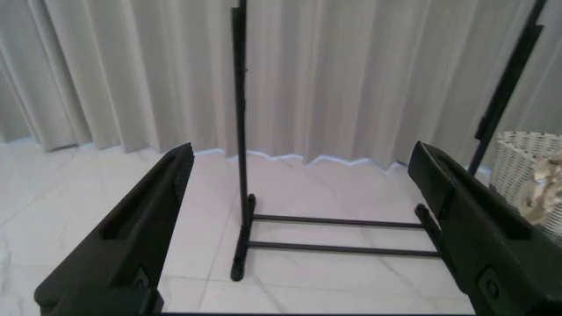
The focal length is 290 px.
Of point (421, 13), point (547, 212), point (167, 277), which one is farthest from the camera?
point (421, 13)

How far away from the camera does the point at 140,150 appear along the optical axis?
1.532 meters

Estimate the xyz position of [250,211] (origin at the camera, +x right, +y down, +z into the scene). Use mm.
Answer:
(-116, 211, 1143)

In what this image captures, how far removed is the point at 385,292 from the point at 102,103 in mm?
1512

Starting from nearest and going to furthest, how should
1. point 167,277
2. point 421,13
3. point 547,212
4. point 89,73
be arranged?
point 547,212 → point 167,277 → point 421,13 → point 89,73

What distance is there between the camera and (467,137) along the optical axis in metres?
1.418

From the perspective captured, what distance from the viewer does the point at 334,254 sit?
1002 mm

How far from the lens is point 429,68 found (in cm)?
127.2

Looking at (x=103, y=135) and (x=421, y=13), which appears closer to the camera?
(x=421, y=13)

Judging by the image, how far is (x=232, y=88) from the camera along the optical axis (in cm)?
138.3

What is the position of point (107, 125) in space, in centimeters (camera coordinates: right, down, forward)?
(-90.7, -17.6, 149.2)

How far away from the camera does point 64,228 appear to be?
1039 millimetres

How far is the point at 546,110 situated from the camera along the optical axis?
1.331 m

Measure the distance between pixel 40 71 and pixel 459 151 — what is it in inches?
83.27

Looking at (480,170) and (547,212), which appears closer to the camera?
(547,212)

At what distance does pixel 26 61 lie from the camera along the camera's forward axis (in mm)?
1324

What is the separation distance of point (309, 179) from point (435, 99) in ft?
2.279

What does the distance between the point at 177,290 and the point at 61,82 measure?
1.204 meters

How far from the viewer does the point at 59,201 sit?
1.169 metres

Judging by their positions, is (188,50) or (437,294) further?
(188,50)

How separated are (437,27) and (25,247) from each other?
175.7 cm

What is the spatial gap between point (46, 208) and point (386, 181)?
149.6 cm

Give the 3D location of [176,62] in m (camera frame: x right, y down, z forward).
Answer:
(-0.491, -0.458, 1.345)
